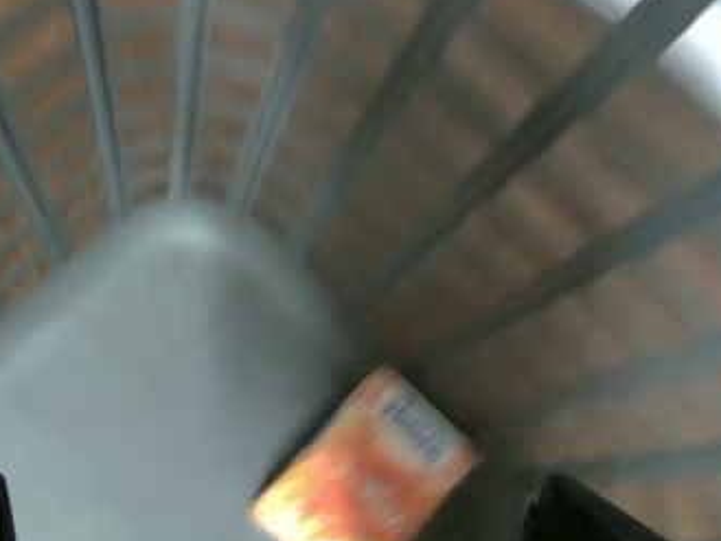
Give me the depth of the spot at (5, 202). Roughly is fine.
roughly 21 cm
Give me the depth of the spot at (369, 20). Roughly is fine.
roughly 18 cm
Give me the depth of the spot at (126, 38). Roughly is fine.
roughly 20 cm
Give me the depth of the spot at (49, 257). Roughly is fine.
roughly 26 cm
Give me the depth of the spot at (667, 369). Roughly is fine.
roughly 20 cm
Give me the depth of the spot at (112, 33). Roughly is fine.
roughly 19 cm
